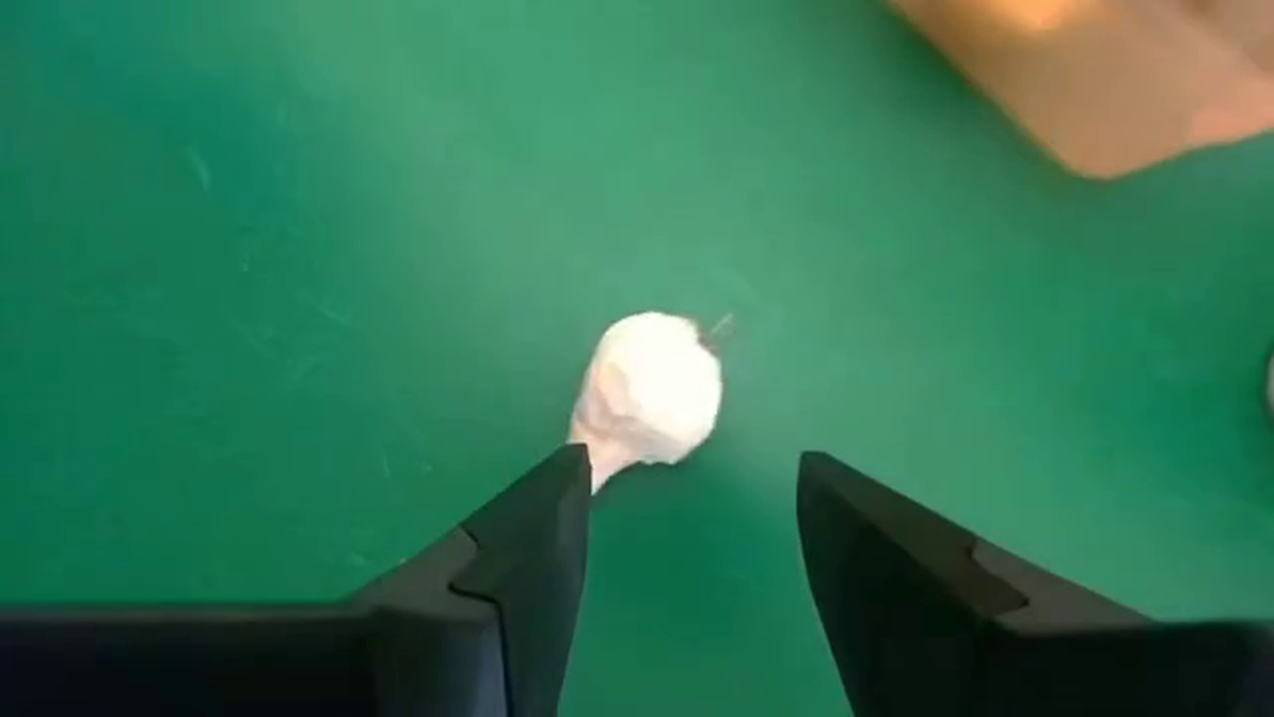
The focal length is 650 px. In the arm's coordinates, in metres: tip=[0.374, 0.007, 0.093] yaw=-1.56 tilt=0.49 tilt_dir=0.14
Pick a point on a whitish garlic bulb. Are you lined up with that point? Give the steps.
Whitish garlic bulb: pixel (643, 419)
Going straight down, the gripper lands at: (692, 459)
Gap right in the image ~ -0.013 m
Gap up in the image ~ 0.011 m
Image right, in the arm's axes = (cos(yaw), sin(yaw)) = (cos(-1.56), sin(-1.56)) = (0.011, -1.000)
Image up, in the arm's axes = (-sin(yaw), cos(yaw)) = (1.000, 0.011)
Move = gap right * image right + gap up * image up = -0.013 * (0.011, -1.000) + 0.011 * (1.000, 0.011) = (0.011, 0.013) m
Goal = tip + move = (0.374, 0.007) + (0.011, 0.013) = (0.385, 0.020) m
Distance to move = sqrt(0.011**2 + 0.013**2) = 0.017 m
Lined up (within 0.02 m)? 0.017 < 0.02, so yes
